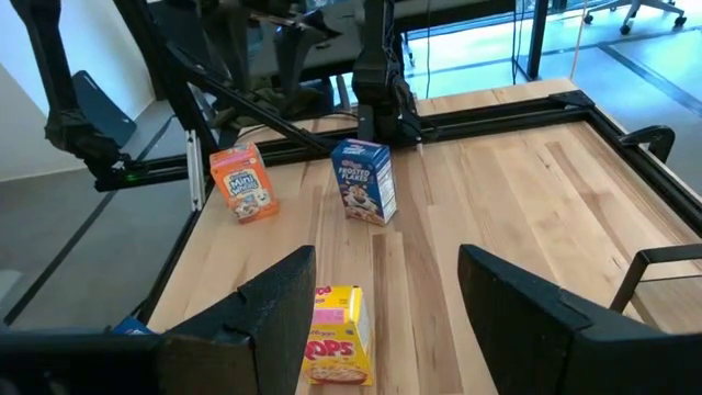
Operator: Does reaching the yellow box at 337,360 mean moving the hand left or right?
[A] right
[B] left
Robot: B
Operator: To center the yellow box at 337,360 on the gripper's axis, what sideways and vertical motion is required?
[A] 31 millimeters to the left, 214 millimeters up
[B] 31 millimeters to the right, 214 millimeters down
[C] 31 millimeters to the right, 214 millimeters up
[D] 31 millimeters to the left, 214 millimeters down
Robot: D
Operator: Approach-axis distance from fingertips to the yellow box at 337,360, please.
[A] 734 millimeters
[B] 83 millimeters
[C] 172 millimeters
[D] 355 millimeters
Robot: C
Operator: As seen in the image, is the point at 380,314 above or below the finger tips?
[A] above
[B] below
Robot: B
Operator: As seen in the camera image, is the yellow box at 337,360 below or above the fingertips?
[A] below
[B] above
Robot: A
